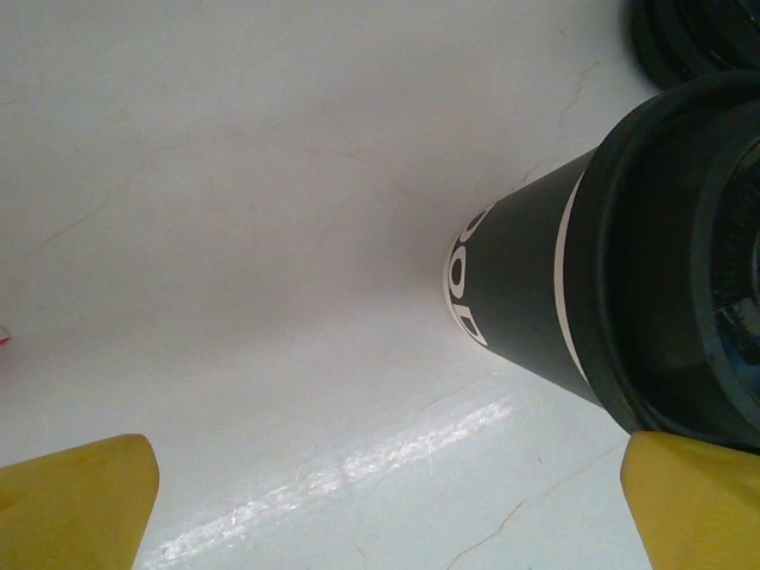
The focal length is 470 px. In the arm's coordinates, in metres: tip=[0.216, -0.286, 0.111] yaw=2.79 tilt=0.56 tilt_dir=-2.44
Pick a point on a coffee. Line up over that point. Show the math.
Coffee: pixel (570, 285)
Where the gripper would land: (317, 381)
Gap right in the picture ~ 0.033 m
Gap up in the picture ~ 0.034 m
Picture right, in the arm's axes = (cos(yaw), sin(yaw)) = (cos(2.79), sin(2.79)) = (-0.939, 0.344)
Picture up, in the arm's axes = (-sin(yaw), cos(yaw)) = (-0.344, -0.939)
Move = gap right * picture right + gap up * picture up = 0.033 * (-0.939, 0.344) + 0.034 * (-0.344, -0.939) = (-0.043, -0.021) m
New position = tip + move = (0.216, -0.286) + (-0.043, -0.021) = (0.173, -0.307) m
Distance to move = sqrt((-0.043)**2 + (-0.021)**2) = 0.048 m
Lined up before the move (within 0.02 m)? 0.048 >= 0.02, so no
